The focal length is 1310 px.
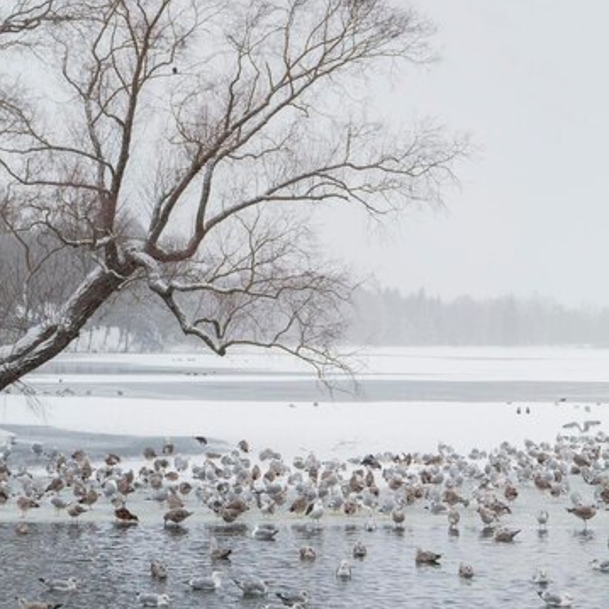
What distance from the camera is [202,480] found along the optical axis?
99.9 ft

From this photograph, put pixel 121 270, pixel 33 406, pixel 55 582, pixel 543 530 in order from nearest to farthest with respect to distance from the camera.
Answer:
1. pixel 55 582
2. pixel 543 530
3. pixel 121 270
4. pixel 33 406

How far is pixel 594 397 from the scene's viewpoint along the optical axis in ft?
223

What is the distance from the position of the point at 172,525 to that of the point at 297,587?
5.69 meters

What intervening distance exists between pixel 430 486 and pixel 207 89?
41.7 feet

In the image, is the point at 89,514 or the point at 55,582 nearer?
the point at 55,582

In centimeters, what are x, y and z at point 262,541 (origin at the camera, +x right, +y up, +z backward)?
(-76, -421, -2338)

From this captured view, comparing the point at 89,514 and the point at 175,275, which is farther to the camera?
the point at 175,275

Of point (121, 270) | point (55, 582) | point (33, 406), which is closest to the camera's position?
point (55, 582)

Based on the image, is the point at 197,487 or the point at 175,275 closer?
the point at 197,487

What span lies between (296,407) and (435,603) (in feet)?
114

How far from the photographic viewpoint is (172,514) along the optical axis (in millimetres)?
24311

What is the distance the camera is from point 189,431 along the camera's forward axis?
137 ft

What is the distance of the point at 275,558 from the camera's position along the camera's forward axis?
21.7 metres

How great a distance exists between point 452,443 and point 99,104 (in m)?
14.4

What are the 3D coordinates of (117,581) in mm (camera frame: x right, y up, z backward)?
(-2767, -4093, -19457)

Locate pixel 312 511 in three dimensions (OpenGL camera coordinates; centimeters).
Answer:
(16, -406, -2588)

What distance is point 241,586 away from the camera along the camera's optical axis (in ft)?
61.5

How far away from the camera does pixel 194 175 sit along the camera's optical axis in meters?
36.0

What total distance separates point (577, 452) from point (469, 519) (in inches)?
466

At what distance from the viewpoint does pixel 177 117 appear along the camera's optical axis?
117ft

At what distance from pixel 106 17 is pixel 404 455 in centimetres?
1423

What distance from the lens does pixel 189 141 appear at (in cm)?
3560
